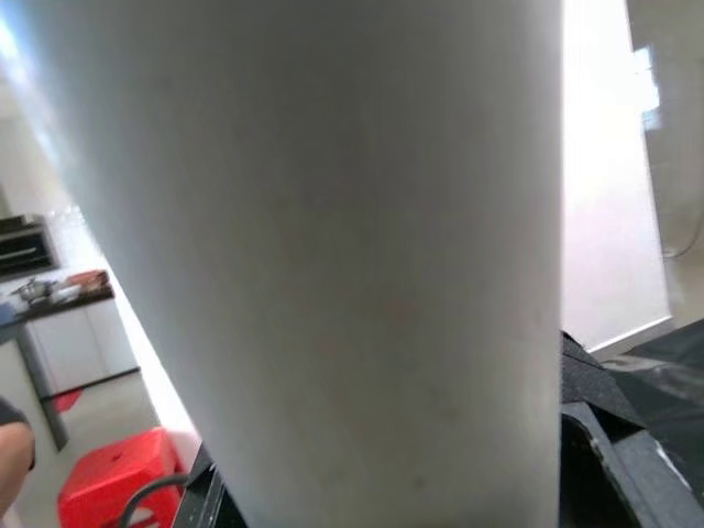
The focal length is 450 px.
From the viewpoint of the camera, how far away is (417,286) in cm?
5.1

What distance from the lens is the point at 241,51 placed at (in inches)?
1.61

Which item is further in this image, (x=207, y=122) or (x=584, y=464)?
(x=584, y=464)

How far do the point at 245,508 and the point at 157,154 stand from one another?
53 millimetres

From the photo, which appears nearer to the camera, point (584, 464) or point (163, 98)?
point (163, 98)

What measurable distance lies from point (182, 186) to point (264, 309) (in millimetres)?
16

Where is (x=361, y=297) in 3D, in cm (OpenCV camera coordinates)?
(0.1, 0.4, 5.0)

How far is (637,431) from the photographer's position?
0.210 feet

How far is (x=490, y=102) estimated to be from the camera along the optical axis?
48 mm

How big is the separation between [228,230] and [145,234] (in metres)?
0.011

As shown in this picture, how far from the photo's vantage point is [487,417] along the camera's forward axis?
0.193ft

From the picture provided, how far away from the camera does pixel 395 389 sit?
54 mm

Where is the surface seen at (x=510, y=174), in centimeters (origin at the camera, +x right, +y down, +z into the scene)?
(1.8, -1.0, 5.1)

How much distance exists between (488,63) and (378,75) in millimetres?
12

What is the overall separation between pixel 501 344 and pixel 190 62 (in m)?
0.047

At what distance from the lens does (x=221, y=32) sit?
0.040 m

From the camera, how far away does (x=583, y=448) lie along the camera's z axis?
0.064 meters

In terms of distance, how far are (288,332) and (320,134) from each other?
0.022 m

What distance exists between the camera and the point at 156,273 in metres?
0.054

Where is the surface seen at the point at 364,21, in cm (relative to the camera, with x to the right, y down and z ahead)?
(0.1, -2.2, 4.0)
